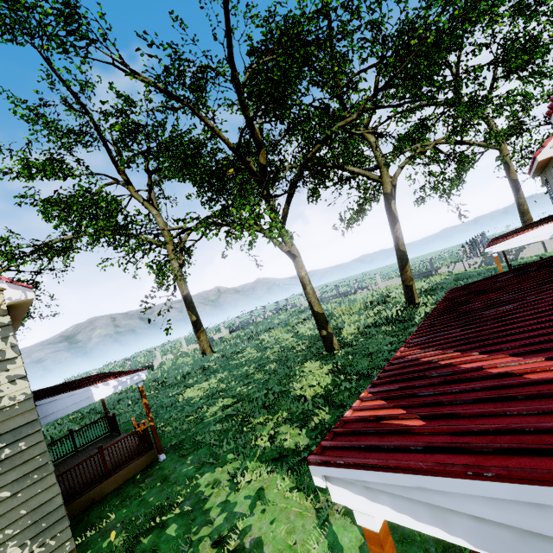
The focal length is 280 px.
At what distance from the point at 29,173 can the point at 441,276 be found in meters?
42.2

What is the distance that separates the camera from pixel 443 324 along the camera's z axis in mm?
4070

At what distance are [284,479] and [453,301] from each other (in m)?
5.70

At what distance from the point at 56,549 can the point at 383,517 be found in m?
8.20

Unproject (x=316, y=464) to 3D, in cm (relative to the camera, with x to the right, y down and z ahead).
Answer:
(30, 140, 206)

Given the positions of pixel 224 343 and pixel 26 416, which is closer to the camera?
pixel 26 416

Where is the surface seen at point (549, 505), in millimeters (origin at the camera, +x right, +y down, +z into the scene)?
(1190, 994, 1203)

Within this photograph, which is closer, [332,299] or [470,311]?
[470,311]

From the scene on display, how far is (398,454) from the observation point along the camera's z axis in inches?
69.2

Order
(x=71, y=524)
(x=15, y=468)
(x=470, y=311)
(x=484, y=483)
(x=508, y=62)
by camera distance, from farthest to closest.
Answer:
(x=508, y=62), (x=71, y=524), (x=15, y=468), (x=470, y=311), (x=484, y=483)

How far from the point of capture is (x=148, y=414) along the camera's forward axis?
32.2ft

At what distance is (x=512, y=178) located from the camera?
104ft

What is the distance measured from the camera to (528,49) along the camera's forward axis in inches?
1134

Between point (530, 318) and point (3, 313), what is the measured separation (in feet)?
31.6

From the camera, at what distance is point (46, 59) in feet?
67.4

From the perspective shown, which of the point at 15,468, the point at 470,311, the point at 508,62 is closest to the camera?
the point at 470,311

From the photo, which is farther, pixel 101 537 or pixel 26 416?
pixel 101 537

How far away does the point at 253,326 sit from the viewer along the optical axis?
39188 millimetres

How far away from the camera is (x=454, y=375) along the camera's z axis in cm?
246

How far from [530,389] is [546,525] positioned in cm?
85

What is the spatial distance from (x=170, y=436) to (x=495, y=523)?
12772 millimetres

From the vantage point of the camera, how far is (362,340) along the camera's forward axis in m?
16.3

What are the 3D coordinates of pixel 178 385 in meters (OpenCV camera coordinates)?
(-7.03, 7.84, 19.83)
